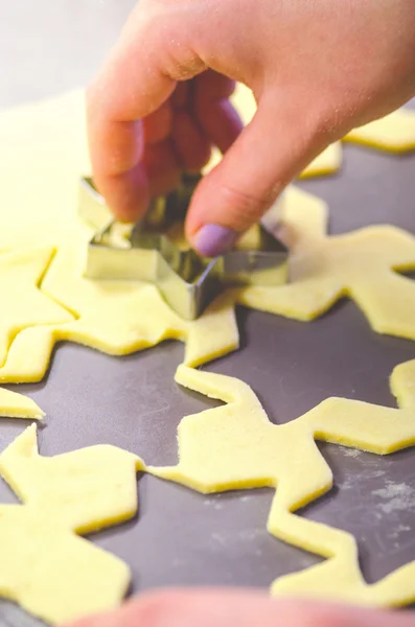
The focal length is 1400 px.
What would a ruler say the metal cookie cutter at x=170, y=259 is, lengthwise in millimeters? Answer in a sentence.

It measures roughly 68 millimetres.

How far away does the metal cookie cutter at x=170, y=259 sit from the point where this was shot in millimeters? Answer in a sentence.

The depth is 443 millimetres.

